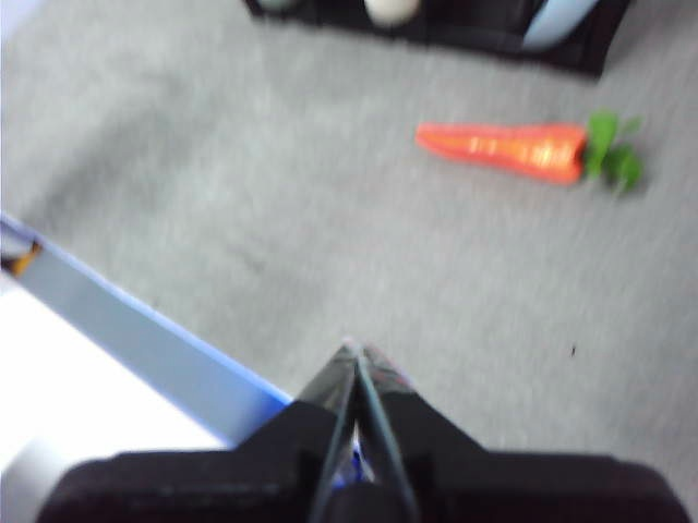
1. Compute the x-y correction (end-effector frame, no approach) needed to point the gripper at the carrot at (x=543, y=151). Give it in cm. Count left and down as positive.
-14.0, -1.4
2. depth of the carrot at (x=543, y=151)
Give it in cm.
37.0
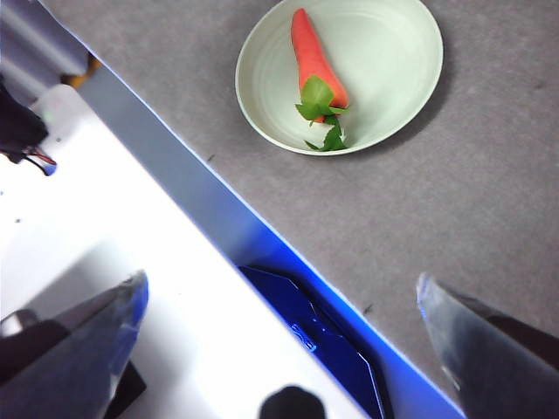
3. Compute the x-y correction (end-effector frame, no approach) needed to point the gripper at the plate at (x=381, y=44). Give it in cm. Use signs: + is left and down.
-9.7, -8.3
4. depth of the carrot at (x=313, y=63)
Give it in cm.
37.9
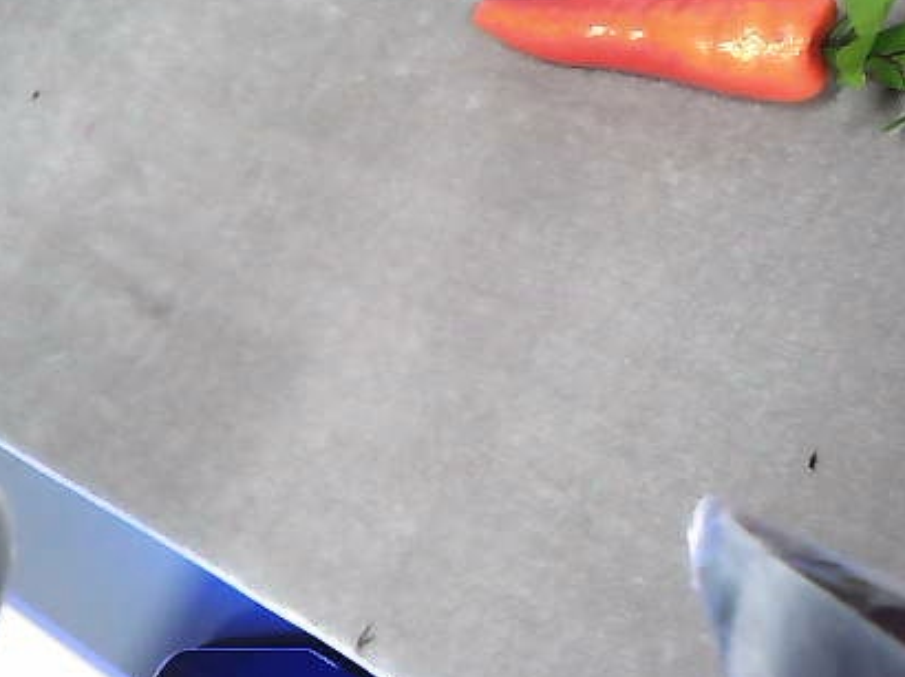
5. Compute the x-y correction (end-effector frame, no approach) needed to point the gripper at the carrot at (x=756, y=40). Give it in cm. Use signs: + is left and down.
-14.0, -4.2
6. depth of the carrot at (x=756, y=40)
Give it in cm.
35.2
